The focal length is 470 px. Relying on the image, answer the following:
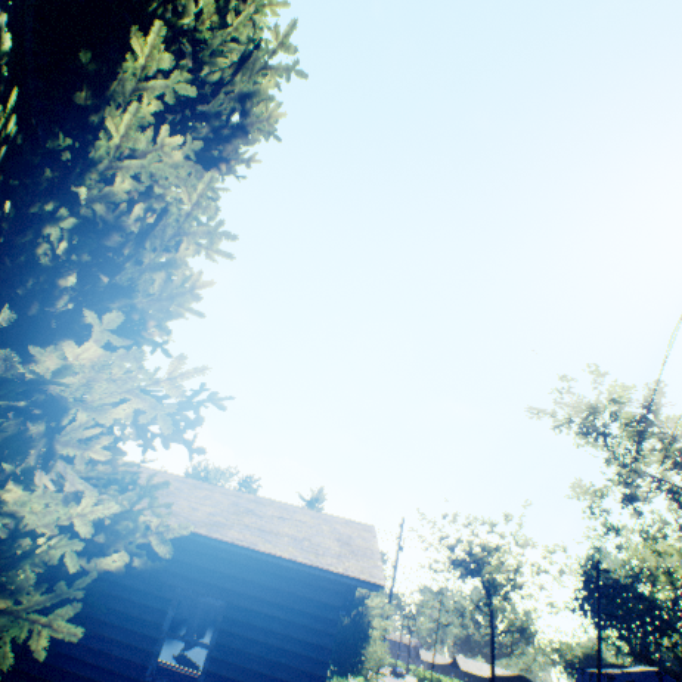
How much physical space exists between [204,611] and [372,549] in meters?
10.4

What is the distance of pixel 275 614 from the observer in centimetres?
823

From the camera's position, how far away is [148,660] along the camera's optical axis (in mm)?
7680

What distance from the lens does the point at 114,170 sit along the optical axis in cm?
739

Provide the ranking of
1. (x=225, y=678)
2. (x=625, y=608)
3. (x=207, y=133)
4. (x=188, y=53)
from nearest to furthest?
(x=225, y=678)
(x=188, y=53)
(x=207, y=133)
(x=625, y=608)

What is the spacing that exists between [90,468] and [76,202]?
15.1ft

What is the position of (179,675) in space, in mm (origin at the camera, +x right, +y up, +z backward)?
(-5475, -11337, -14389)

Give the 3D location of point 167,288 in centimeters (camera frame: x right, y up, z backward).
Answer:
(-313, 90, -828)

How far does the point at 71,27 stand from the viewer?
29.4ft

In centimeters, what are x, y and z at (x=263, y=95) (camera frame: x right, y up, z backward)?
(-181, 539, -1102)

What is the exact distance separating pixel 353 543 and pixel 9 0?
40.7ft

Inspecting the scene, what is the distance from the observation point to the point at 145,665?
7.64 m

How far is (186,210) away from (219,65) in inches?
206

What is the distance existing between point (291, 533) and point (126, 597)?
11.4 feet

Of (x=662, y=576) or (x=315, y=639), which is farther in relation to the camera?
(x=662, y=576)

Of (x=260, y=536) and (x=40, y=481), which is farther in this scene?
(x=260, y=536)

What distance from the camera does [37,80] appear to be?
30.2 feet

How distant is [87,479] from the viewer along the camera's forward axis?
836 centimetres

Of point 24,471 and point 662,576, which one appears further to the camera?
point 662,576

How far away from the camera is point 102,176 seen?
717 cm

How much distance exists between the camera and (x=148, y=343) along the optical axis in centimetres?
883

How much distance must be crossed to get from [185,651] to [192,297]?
48.0 feet

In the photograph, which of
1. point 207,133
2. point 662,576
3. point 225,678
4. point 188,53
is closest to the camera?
point 225,678
